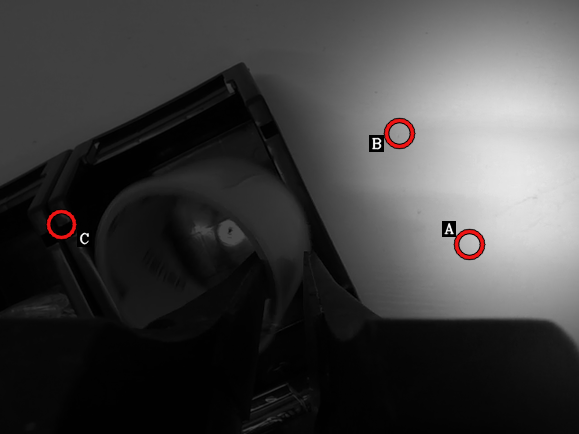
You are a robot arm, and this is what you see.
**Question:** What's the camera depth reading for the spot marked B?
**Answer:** Looks like 24.3 cm.

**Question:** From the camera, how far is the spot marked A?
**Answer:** Close to 24.4 cm.

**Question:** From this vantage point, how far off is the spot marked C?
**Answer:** Estimated at 17.2 cm.

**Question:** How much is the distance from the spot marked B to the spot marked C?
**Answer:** About 20.8 cm apart.

